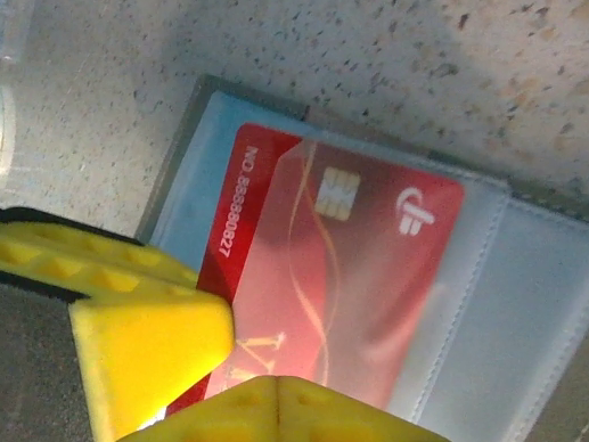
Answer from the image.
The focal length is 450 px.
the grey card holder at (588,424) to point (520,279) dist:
2.9 centimeters
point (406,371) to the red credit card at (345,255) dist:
3.1 centimeters
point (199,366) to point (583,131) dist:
9.7 centimeters
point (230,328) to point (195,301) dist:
1.3 centimeters
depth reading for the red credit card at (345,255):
10.4 centimeters
